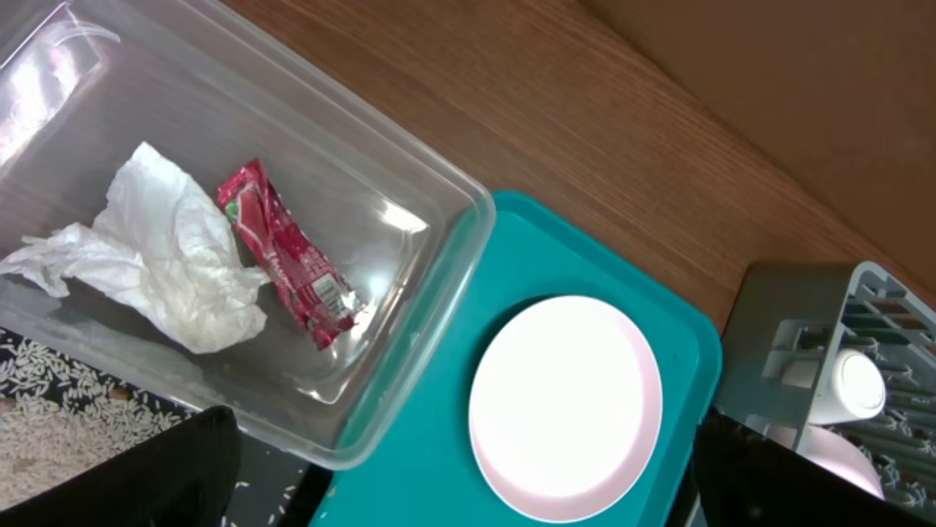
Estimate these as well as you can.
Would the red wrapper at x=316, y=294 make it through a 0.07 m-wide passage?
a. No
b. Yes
b. Yes

